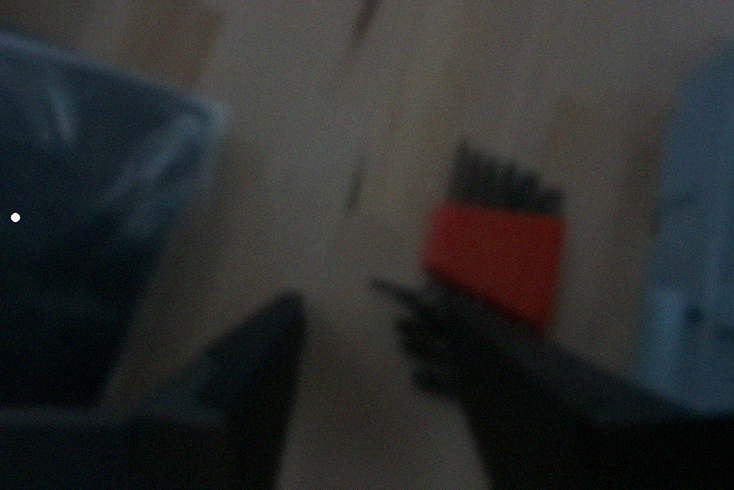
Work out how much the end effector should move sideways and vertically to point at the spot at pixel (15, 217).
The offset is 0.068 metres to the left and 0.030 metres up.
